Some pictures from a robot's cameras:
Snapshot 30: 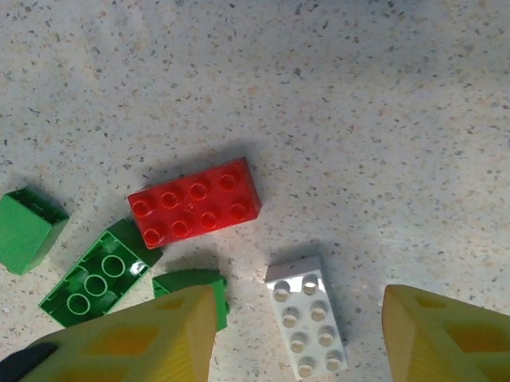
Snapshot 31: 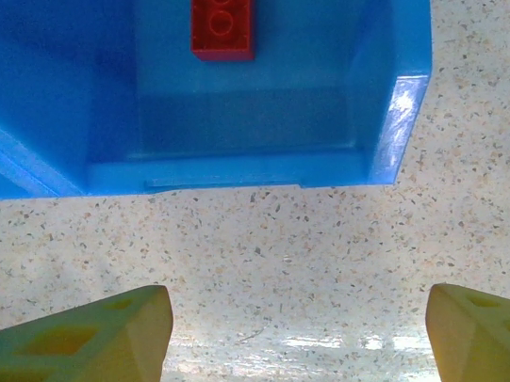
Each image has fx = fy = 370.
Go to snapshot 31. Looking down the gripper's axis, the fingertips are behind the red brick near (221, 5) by 6 inches.
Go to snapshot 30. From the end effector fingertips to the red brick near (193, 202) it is 4 inches.
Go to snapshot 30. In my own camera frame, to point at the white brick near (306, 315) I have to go down.
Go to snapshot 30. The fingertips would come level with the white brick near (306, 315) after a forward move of 3 inches.
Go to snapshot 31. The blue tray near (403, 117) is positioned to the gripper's right.
